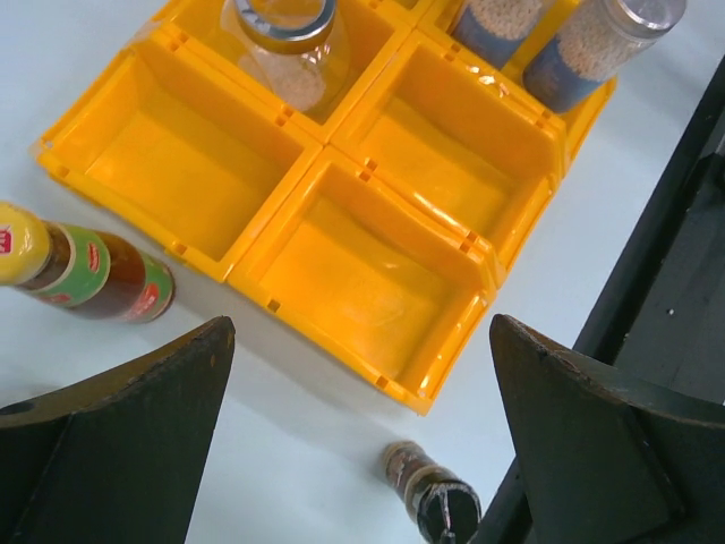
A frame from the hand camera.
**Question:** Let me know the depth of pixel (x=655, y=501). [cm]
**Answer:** 6.6

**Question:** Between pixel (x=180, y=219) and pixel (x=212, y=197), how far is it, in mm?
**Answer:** 31

